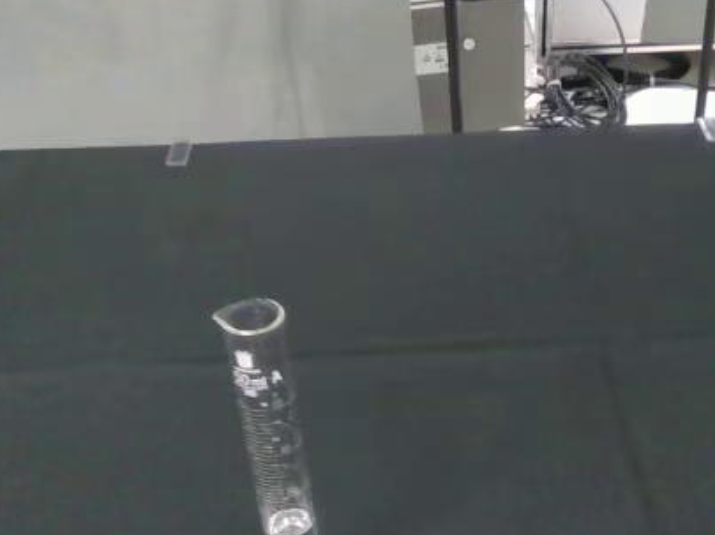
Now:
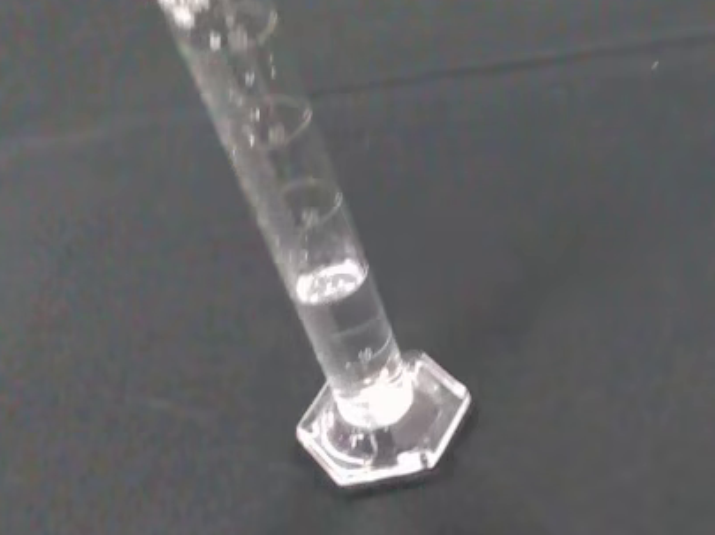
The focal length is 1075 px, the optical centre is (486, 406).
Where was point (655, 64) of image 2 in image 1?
[469, 359]
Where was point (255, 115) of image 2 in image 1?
[275, 439]
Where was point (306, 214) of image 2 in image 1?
[290, 489]
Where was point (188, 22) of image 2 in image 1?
[253, 395]
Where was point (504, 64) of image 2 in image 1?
[365, 348]
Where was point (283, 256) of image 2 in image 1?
[265, 509]
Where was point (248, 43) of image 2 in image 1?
[281, 405]
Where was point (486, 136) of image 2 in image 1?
[356, 403]
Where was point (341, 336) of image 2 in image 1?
out of view
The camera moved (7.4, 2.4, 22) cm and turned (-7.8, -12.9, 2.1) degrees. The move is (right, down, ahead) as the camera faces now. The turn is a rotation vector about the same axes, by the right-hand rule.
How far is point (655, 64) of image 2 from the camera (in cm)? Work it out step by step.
Match in image 1: (469, 359)
Lens distortion: small
With the camera's turn undone = (469, 359) rotated by (7.8, 12.9, -2.1) degrees = (712, 203)
Disparity in y = 203 - 64 = 139 px
Pixels from centre = 203 - 406 = -203 px
Depth = (focal length · move down - pixels from centre · move ahead) / disparity = (1075 · 2.4 - (-203) · 22) / 139 = (2580 - (-4466)) / 139 = 7046 / 139 = 50.7 cm
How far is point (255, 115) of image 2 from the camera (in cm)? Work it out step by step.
Match in image 1: (275, 439)
Lens distortion: small
With the camera's turn undone = (275, 439) rotated by (7.8, 12.9, -2.1) degrees = (518, 296)
Disparity in x = 518 - 255 = 263 px
Pixels from centre = 518 - 486 = 32 px
Depth = (focal length · move right - pixels from centre · move ahead) / disparity = (1075 · 7.4 - 32 · 22) / 263 = (7955 - 704) / 263 = 7251 / 263 = 27.6 cm
